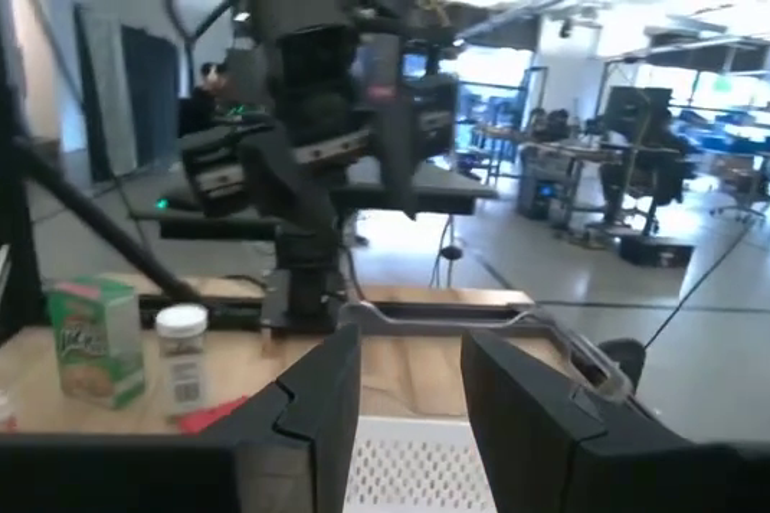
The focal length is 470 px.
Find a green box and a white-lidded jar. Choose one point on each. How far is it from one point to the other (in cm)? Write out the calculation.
Green box: at (94, 309), depth ~ 43.2 cm
White-lidded jar: at (180, 319), depth ~ 43.6 cm
Gap across the image ~ 8.0 cm
Depth gap = 43.6 - 43.2 = 0.4 cm
Distance = sqrt(gap across the image**2 + depth gap**2) = sqrt(8.0**2 + 0.4**2) = 8.0 cm
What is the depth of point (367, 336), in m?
0.66
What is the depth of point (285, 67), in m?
0.27
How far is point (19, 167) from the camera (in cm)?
53.4
